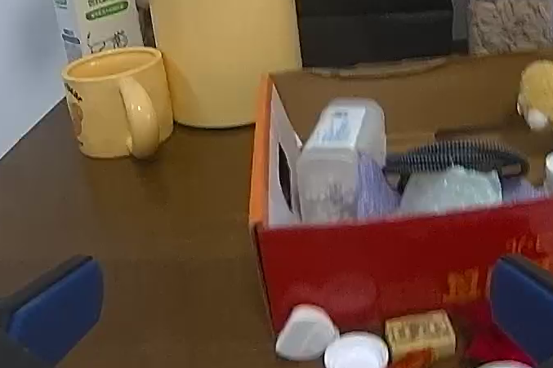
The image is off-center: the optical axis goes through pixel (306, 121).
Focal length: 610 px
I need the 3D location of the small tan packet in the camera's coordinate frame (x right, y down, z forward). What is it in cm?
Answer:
[5.9, 10.6, 27.5]
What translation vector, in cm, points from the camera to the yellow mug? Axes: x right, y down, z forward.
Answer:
[-14.9, -1.0, 49.8]
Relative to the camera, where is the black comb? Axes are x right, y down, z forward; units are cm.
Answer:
[8.6, 2.6, 32.7]
